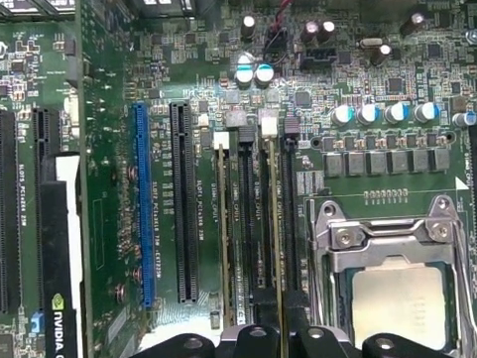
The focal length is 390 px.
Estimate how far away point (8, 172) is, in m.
0.177
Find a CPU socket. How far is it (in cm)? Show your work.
Position in the image: (400, 288)
Edges: (311, 286), (468, 279)
Span in pixels = √((468 − 311)² + (286 − 279)²) = 157 px
Actual span ≈ 7.6 cm
Distance = focal length × actual span ÷ span in pixels = 390 × 7.6 ÷ 157 = 18.9 cm
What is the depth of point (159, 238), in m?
0.183
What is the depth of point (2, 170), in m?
0.176
